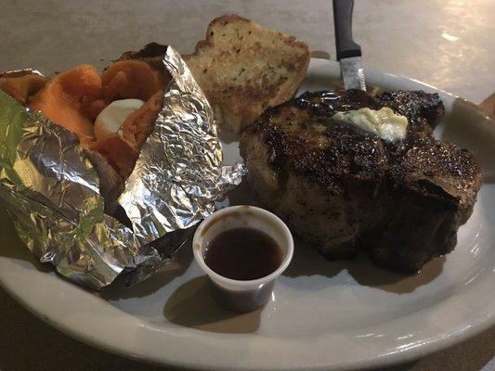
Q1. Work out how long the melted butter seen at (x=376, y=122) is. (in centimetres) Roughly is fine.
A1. It's about 5 centimetres long.

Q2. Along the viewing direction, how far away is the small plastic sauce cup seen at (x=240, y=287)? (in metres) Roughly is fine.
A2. It's roughly 0.43 metres from the lens.

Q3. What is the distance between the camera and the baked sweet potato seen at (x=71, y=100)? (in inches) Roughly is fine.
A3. 19 inches.

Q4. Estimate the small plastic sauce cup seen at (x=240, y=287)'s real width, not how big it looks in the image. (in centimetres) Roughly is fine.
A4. Roughly 6 centimetres.

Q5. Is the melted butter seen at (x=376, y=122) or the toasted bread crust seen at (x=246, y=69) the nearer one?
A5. The melted butter is the nearer one.

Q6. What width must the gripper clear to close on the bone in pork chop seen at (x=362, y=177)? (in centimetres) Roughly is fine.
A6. Roughly 11 centimetres.

